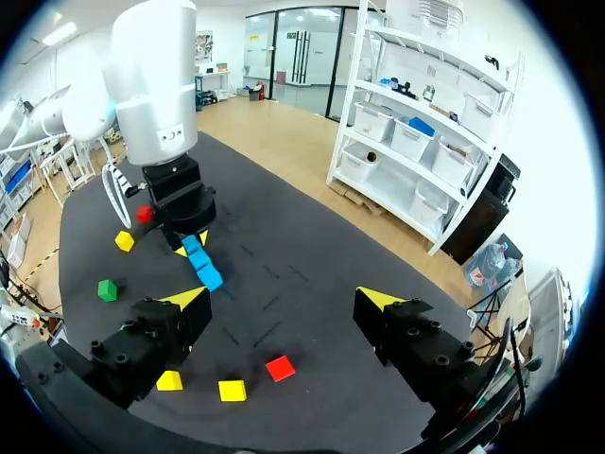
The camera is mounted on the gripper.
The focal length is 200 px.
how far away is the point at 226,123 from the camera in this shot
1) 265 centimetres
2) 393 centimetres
1
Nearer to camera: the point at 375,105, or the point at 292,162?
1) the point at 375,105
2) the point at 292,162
1
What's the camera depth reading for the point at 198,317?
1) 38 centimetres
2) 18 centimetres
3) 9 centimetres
3
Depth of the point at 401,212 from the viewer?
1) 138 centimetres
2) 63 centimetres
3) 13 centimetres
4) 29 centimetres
1
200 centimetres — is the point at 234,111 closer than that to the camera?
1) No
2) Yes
1
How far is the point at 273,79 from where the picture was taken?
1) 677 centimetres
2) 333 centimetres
2
